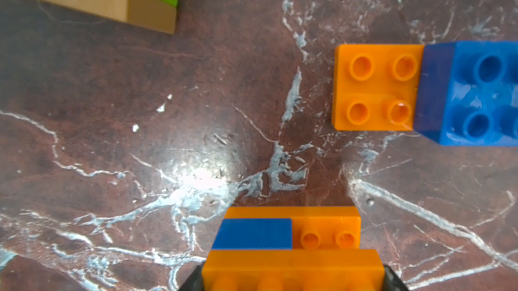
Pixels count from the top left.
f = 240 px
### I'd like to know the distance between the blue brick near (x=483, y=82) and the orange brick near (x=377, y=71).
1.3 inches

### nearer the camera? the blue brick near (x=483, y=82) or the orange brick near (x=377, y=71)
That would be the blue brick.

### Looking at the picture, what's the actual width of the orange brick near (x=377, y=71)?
Maybe 1.3 inches.

